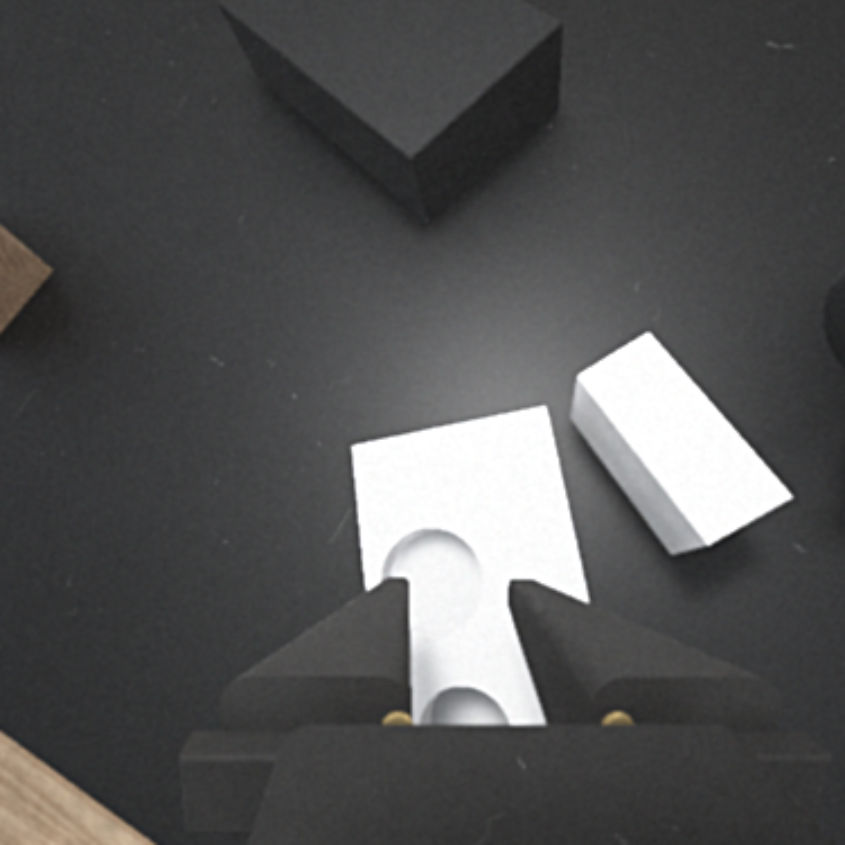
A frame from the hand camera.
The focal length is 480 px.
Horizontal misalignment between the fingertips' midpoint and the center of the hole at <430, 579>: 1.7 centimeters
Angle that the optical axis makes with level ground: 67°
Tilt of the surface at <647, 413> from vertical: 90°
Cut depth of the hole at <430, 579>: 1.5 centimeters
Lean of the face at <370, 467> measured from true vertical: 90°
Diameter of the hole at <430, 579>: 4.1 centimeters
